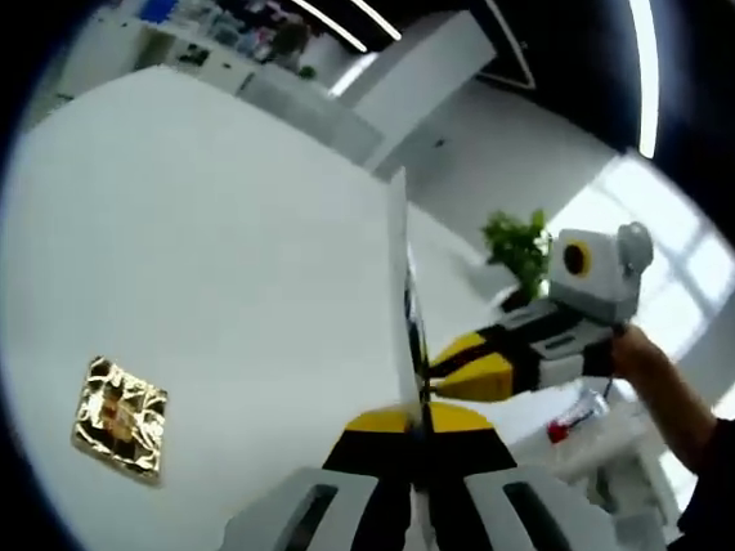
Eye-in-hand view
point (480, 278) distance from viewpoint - 940 millimetres
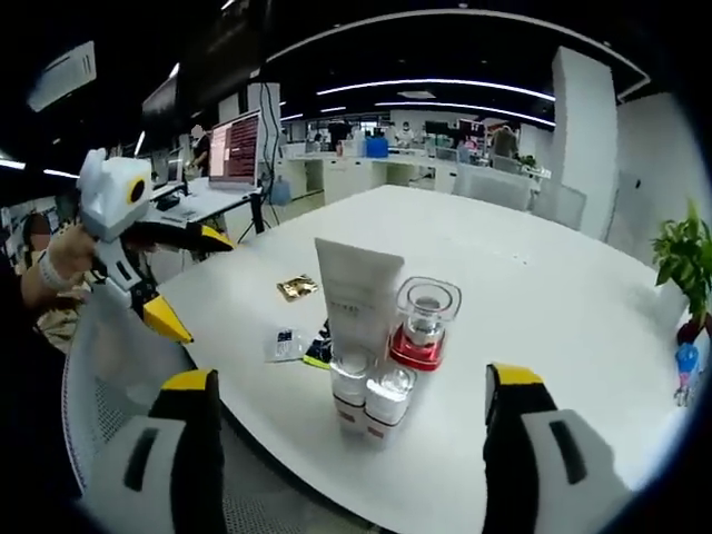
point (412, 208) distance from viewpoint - 817 millimetres
